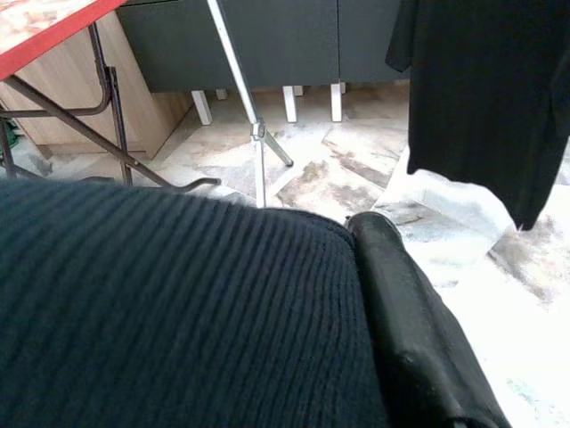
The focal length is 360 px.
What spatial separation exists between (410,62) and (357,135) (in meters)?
0.534

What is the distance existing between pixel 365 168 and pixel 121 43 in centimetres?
98.7

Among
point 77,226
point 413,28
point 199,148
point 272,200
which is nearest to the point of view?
point 77,226

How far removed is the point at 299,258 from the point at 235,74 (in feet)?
2.750

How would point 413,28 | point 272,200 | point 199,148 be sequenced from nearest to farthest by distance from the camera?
point 413,28 < point 272,200 < point 199,148

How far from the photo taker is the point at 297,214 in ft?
0.241

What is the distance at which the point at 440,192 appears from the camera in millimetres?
1088

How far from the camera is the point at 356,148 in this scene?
1.290m

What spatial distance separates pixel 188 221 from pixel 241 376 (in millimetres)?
30

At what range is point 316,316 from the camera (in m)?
0.063

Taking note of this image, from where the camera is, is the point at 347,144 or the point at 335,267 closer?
the point at 335,267

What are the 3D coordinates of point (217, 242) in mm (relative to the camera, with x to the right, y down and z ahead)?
(-12, 6, 66)

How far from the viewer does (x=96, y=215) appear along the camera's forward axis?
0.204 ft

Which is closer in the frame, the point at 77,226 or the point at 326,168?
the point at 77,226

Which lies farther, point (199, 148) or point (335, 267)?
point (199, 148)

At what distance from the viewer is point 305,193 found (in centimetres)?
117.4

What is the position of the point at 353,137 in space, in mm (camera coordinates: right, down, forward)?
(259, -278, 1338)

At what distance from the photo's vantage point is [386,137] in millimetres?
1307

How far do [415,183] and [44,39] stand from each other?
101.5 centimetres

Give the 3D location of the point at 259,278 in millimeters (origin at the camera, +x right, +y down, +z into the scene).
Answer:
(-4, 12, 64)

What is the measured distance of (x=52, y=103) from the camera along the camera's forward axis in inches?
26.23

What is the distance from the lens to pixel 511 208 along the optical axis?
87.7cm
